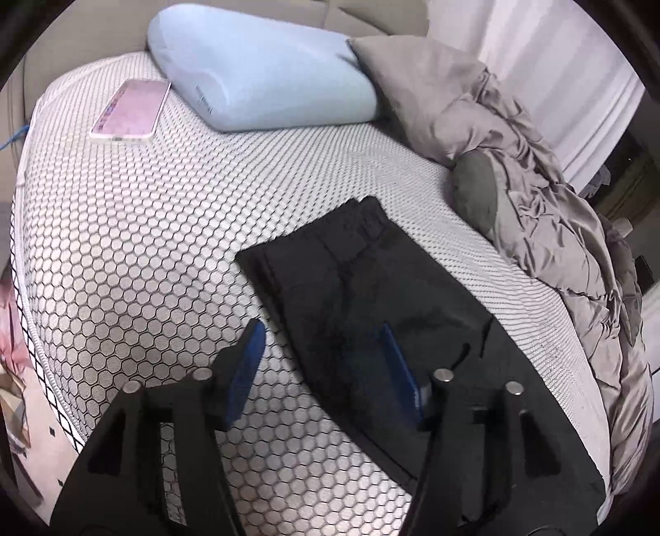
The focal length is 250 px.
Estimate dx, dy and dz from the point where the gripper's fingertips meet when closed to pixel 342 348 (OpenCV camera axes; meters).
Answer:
(0.011, 0.025, 0.041)

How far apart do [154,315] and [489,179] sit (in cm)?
53.6

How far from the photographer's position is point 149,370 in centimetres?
11.9

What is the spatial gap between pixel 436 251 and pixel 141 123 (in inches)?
16.72

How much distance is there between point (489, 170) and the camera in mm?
414

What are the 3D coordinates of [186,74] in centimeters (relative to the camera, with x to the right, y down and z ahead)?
(-20.9, -28.1, 26.2)

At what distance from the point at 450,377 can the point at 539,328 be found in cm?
41.2

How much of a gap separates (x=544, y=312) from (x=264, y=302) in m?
0.506

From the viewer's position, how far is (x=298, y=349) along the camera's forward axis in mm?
163

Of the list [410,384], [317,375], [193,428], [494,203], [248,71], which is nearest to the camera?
[193,428]

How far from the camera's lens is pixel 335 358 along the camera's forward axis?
16.7cm

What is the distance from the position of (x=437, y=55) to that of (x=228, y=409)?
73.5cm

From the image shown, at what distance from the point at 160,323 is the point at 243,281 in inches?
2.82

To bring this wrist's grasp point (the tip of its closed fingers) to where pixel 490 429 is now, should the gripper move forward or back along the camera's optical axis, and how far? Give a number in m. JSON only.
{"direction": "back", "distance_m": 0.073}

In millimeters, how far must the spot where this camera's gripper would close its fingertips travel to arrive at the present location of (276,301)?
60

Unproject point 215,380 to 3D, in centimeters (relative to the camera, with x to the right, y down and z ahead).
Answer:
(-3.7, 4.0, 7.3)

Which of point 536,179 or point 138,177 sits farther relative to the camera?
point 536,179

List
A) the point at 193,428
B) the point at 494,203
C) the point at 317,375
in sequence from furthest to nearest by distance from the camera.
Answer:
the point at 494,203 > the point at 317,375 > the point at 193,428

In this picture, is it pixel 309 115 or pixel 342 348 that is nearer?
pixel 342 348

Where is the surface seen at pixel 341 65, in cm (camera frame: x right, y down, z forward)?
(2.9, -38.8, 39.5)

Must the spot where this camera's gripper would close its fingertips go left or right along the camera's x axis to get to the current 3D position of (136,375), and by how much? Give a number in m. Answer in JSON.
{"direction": "left", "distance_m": 0.115}

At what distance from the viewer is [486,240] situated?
405mm

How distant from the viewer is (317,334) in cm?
17.4

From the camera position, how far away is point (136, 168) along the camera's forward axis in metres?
0.203

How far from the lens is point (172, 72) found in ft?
0.891

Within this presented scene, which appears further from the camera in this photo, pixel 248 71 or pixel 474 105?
pixel 474 105

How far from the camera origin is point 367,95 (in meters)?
0.449
